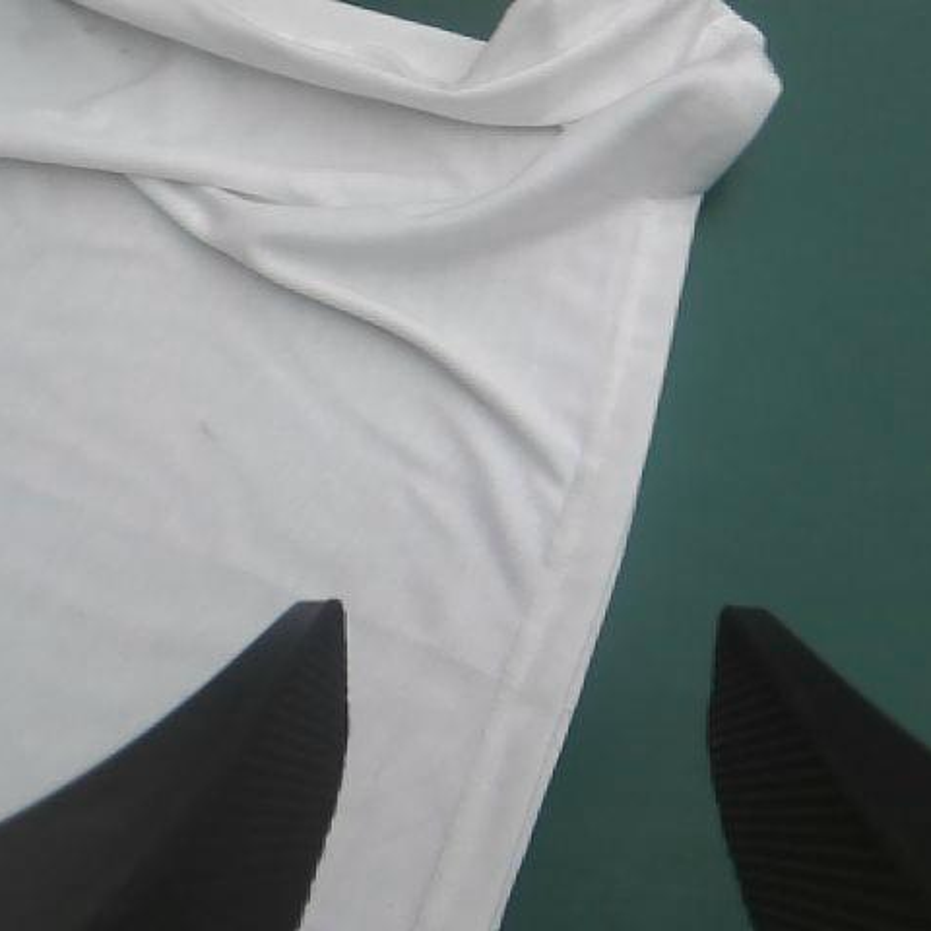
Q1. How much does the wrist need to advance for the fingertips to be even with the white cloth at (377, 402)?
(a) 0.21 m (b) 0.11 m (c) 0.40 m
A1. (a)

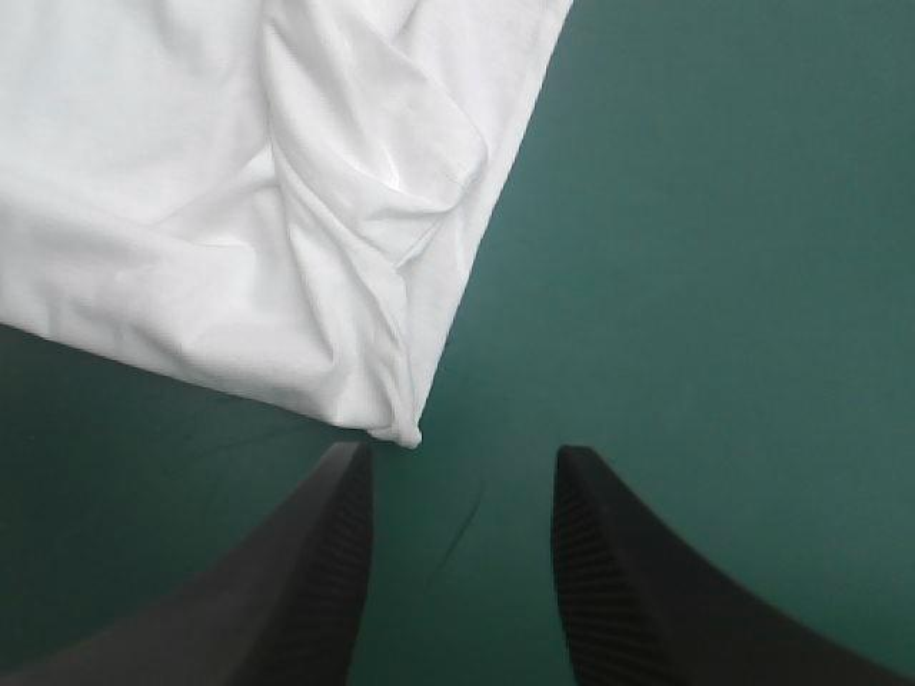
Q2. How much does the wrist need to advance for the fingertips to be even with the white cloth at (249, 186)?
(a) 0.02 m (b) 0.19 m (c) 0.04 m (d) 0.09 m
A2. (b)

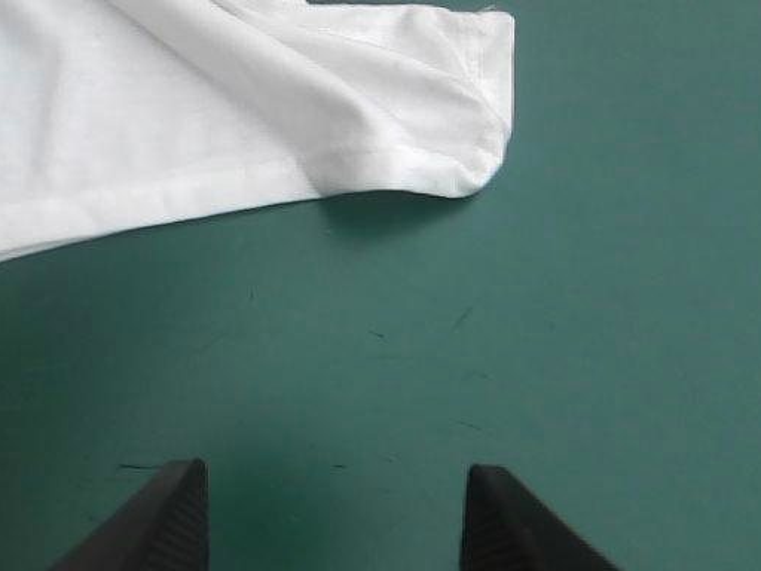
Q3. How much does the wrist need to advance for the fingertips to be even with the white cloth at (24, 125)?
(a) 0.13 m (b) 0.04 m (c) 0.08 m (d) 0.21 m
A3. (d)

